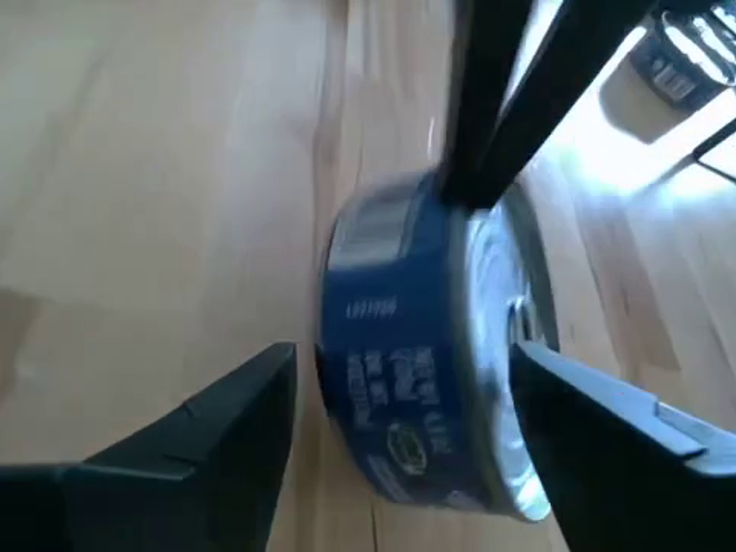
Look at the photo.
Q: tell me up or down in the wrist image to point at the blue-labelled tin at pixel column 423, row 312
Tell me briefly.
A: Looks like up.
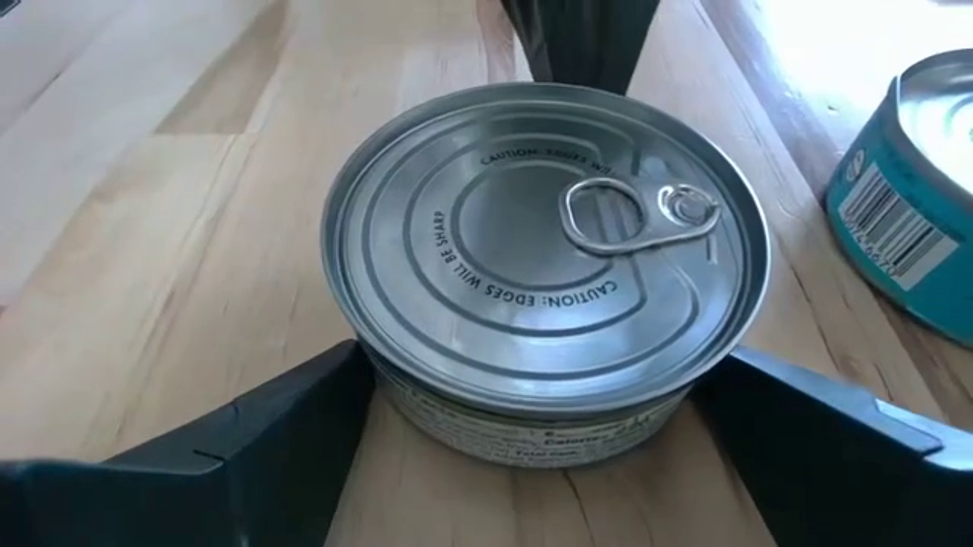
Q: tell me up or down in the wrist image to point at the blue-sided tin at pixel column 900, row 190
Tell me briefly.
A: Looks like up.
